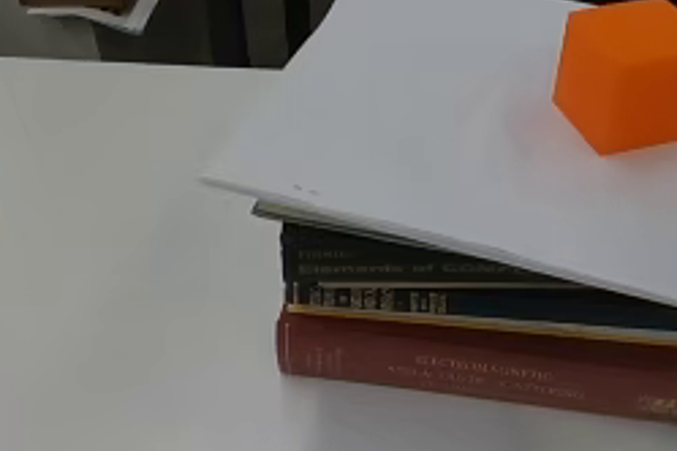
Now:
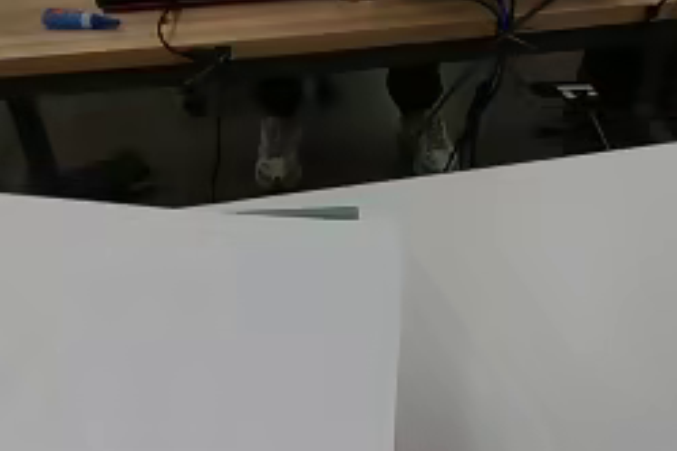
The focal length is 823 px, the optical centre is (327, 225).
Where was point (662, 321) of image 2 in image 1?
out of view
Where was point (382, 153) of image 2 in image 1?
hidden
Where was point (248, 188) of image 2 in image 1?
hidden
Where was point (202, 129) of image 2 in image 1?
hidden
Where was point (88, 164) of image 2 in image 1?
hidden
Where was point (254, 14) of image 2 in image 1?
out of view
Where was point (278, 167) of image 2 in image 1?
hidden
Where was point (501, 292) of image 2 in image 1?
out of view
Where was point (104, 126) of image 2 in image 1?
hidden
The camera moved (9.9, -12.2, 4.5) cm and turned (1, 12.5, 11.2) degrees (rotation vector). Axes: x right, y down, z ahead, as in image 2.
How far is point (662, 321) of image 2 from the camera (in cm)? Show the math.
In image 1: out of view, so can't triangulate
Depth: about 61.1 cm
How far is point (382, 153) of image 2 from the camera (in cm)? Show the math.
In image 1: hidden, so can't triangulate
Depth: about 206.7 cm
